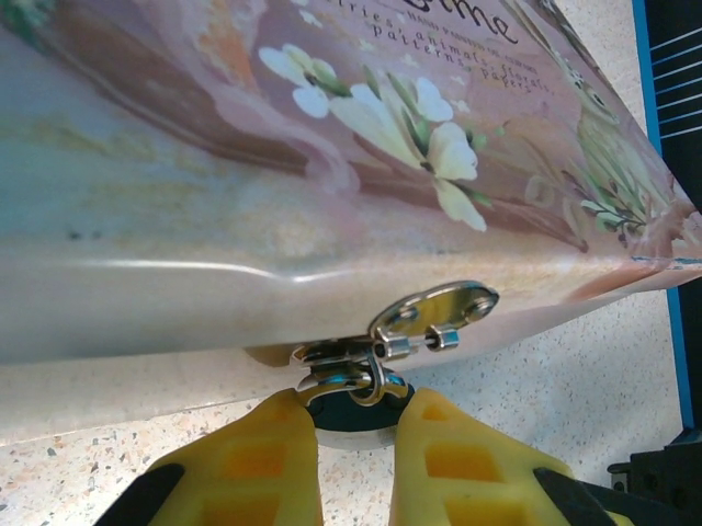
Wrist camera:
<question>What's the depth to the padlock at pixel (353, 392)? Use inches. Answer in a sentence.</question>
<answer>The padlock at pixel (353, 392) is at a depth of 3.4 inches.</answer>
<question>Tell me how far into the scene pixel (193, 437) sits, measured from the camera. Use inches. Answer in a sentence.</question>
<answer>In this image, the depth of pixel (193, 437) is roughly 6.8 inches.</answer>
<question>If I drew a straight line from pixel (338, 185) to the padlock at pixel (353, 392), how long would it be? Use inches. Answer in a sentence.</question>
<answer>distance from pixel (338, 185) to the padlock at pixel (353, 392) is roughly 1.8 inches</answer>
